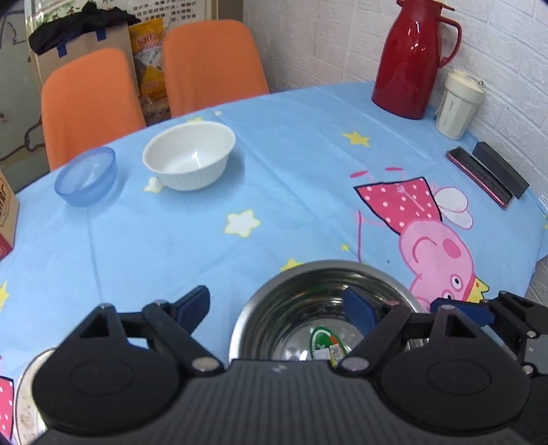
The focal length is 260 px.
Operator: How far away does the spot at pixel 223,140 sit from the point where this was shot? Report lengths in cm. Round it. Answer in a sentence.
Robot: The spot at pixel 223,140 is at a depth of 31 cm.
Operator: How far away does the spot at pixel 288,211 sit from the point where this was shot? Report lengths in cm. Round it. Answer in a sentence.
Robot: The spot at pixel 288,211 is at a depth of 28 cm.
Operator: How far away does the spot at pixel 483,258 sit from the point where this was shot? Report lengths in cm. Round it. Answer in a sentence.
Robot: The spot at pixel 483,258 is at a depth of 25 cm.
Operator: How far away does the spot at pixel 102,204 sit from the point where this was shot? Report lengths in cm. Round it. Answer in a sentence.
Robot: The spot at pixel 102,204 is at a depth of 27 cm.
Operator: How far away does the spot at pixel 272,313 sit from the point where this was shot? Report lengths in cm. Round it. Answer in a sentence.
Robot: The spot at pixel 272,313 is at a depth of 17 cm.
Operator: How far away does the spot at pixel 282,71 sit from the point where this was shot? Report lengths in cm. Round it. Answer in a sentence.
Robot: The spot at pixel 282,71 is at a depth of 96 cm.
